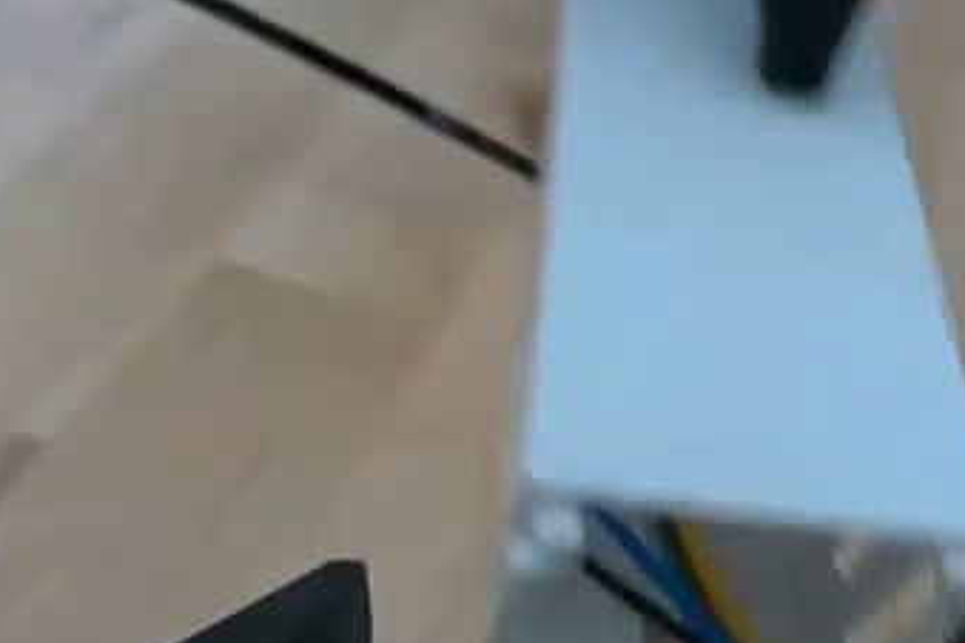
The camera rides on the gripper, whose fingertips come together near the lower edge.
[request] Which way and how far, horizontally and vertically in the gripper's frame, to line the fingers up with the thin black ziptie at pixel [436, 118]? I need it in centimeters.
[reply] 4.3 cm left, 5.5 cm up
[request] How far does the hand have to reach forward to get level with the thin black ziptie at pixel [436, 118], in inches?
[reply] roughly 4.7 in
